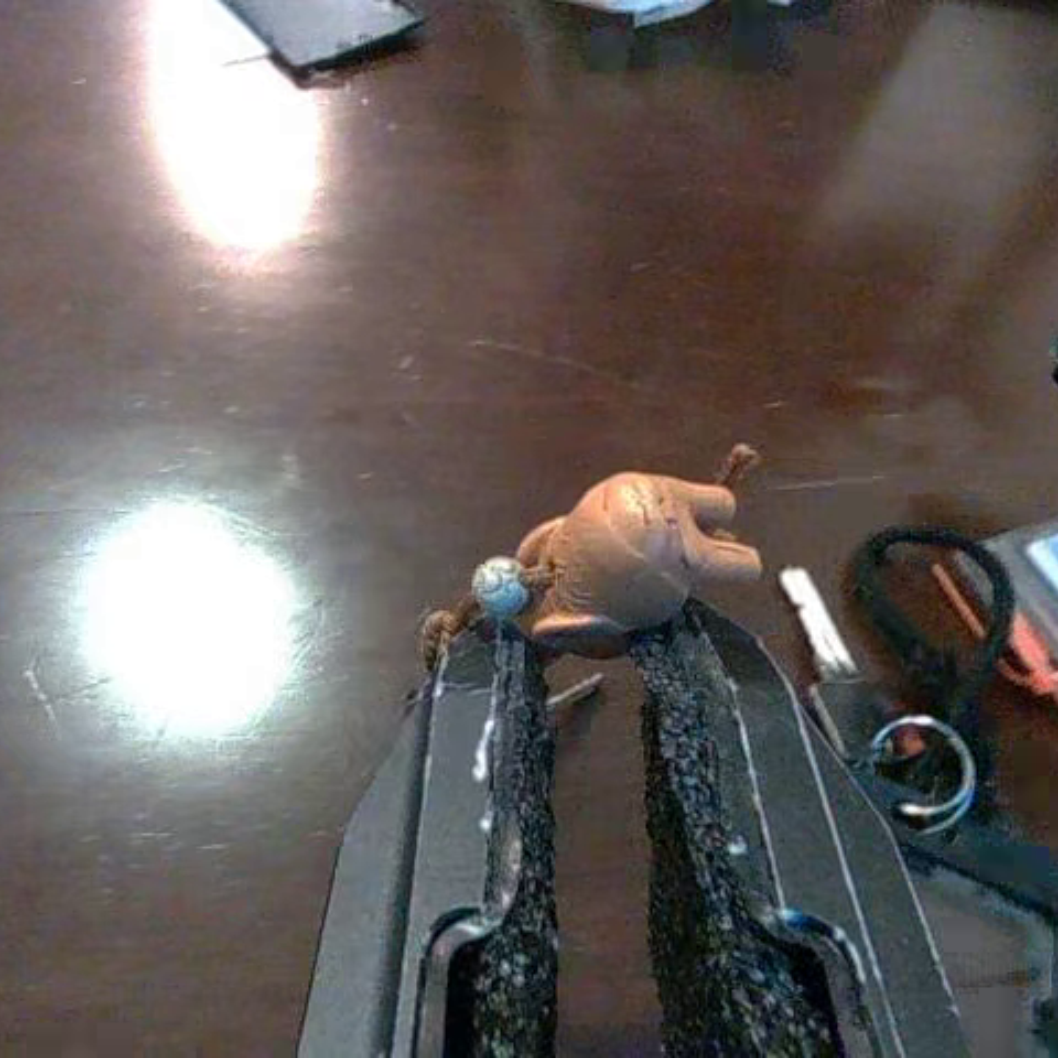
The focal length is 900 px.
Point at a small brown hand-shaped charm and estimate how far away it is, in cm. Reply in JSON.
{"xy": [644, 541], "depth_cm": 8.6}
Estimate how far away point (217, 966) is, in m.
0.15
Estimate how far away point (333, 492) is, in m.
0.21
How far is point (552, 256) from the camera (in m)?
0.27
